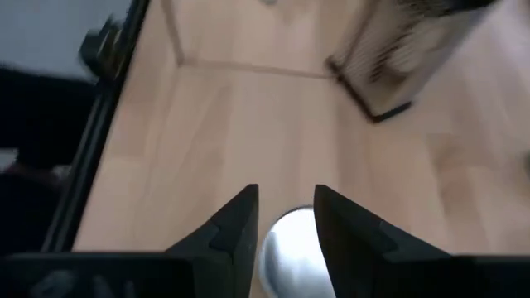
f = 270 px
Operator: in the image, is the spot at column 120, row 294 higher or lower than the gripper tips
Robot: lower
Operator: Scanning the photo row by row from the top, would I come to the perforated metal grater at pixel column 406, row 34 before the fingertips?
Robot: yes
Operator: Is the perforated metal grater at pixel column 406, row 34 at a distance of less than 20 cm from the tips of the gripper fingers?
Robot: no
